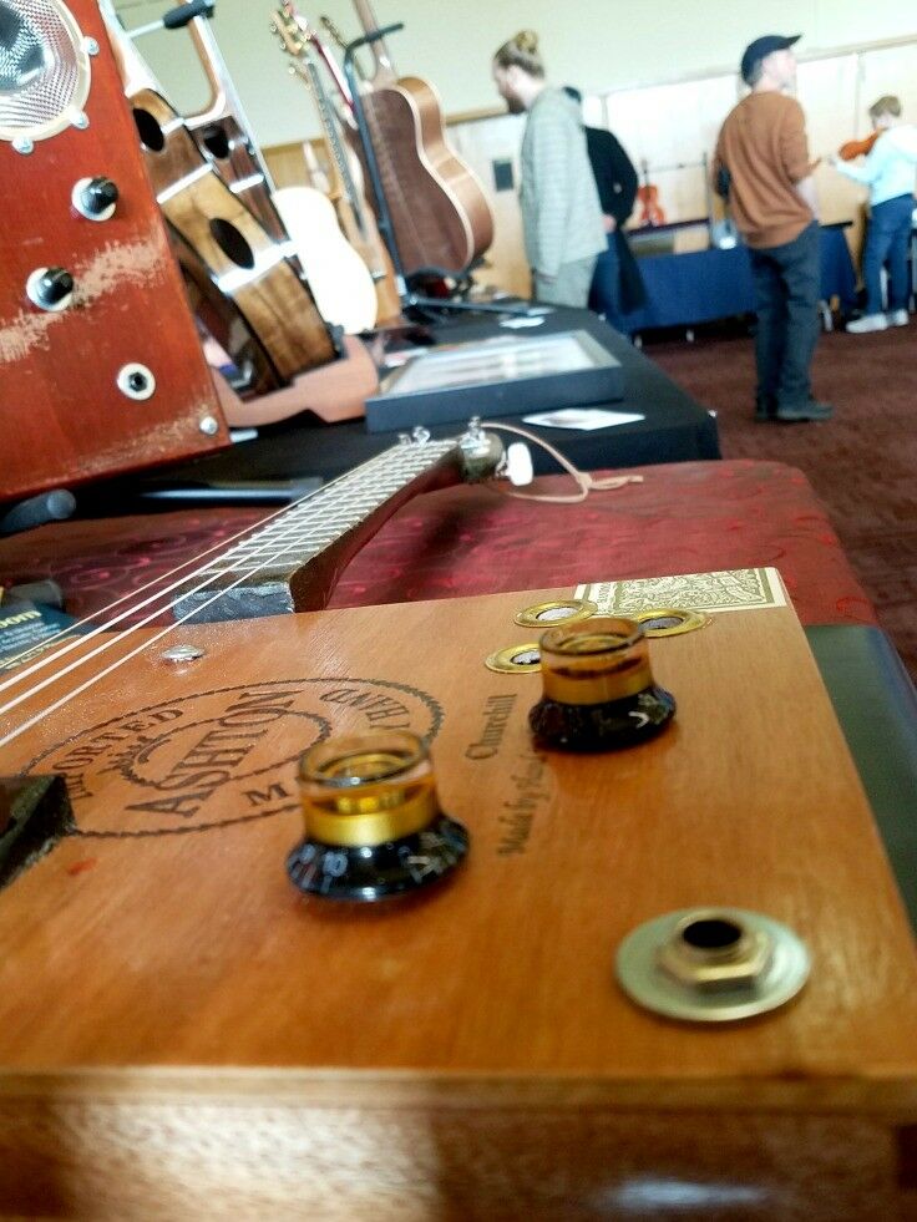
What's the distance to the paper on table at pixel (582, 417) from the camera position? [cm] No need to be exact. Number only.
352
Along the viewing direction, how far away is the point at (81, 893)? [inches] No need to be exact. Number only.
85
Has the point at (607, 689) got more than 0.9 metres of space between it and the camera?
yep
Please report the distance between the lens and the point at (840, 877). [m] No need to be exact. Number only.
2.08
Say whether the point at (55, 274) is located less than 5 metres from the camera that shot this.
yep
